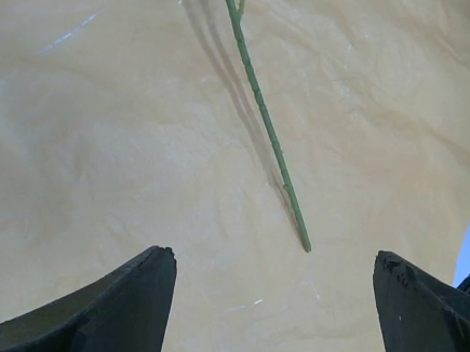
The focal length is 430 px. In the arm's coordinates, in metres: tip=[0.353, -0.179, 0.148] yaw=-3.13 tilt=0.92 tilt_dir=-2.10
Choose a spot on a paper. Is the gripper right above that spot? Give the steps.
Paper: at (102, 136)
Going straight down, the gripper lands at: (152, 213)
Error right in the image ~ -0.027 m
Error up in the image ~ 0.046 m
Image right, in the arm's axes = (cos(yaw), sin(yaw)) = (cos(-3.13), sin(-3.13)) = (-1.000, -0.012)
Image up, in the arm's axes = (-sin(yaw), cos(yaw)) = (0.012, -1.000)
Move = error right * image right + error up * image up = -0.027 * (-1.000, -0.012) + 0.046 * (0.012, -1.000) = (0.028, -0.046) m
Goal = tip + move = (0.353, -0.179) + (0.028, -0.046) = (0.381, -0.225) m
Distance to move = sqrt(0.028**2 + (-0.046)**2) = 0.054 m
Lined up (within 0.02 m)? 0.054 >= 0.02, so no
